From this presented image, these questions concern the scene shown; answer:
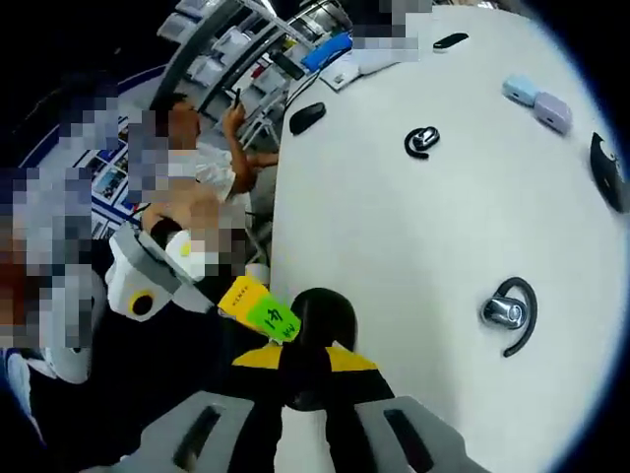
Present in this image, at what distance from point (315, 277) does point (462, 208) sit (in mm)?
154

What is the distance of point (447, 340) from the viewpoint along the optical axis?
0.344ft

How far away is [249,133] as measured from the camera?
1.693 metres

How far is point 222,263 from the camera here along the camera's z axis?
118 mm

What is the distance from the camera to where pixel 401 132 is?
204 millimetres

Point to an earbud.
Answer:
[510,312]

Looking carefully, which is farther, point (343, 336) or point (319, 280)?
point (319, 280)

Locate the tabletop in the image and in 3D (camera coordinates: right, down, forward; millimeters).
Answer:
(394, 227), at (75, -19, 170)

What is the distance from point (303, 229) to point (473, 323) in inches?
8.26

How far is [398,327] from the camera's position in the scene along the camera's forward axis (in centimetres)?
13.4

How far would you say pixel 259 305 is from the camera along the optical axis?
0.362 feet

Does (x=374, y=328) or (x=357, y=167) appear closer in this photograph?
(x=374, y=328)

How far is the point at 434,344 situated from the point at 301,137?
42.2cm

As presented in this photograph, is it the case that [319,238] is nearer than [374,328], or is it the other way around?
[374,328]

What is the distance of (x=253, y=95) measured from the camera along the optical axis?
5.415 feet

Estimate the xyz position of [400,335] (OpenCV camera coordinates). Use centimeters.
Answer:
(6.7, 6.2, 13.0)

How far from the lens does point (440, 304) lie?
0.390 feet

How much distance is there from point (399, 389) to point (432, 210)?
14.1 centimetres

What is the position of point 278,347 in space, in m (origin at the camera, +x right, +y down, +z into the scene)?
(-0.016, 0.052, 0.100)
